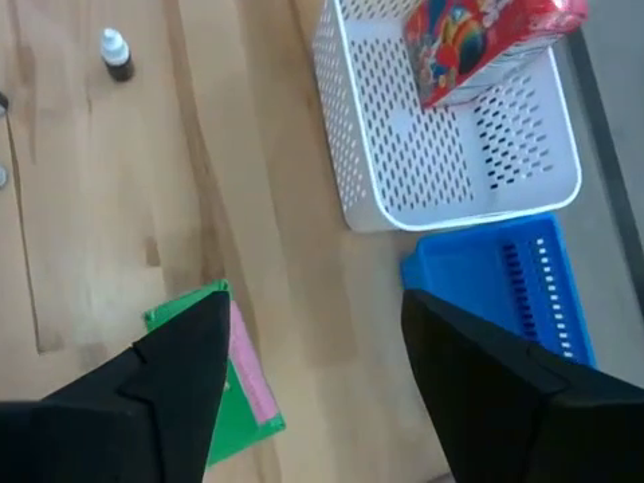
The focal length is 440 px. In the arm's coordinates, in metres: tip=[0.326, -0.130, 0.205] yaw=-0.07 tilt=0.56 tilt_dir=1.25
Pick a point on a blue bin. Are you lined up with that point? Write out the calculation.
Blue bin: pixel (514, 281)
Where the gripper would land: (253, 315)
Gap right in the image ≈ 0.211 m
Gap up in the image ≈ 0.029 m
Image right, in the arm's axes = (cos(yaw), sin(yaw)) = (cos(-0.07), sin(-0.07)) = (0.998, -0.070)
Image up, in the arm's axes = (-sin(yaw), cos(yaw)) = (0.070, 0.998)
Move = gap right × image right + gap up × image up = 0.211 × (0.998, -0.070) + 0.029 × (0.070, 0.998) = (0.213, 0.014) m
Goal = tip + move = (0.326, -0.130) + (0.213, 0.014) = (0.539, -0.116) m
Distance to move = √(0.213² + 0.014²) = 0.213 m
Lined up (within 0.02 m)? 0.213 ≥ 0.02, so no
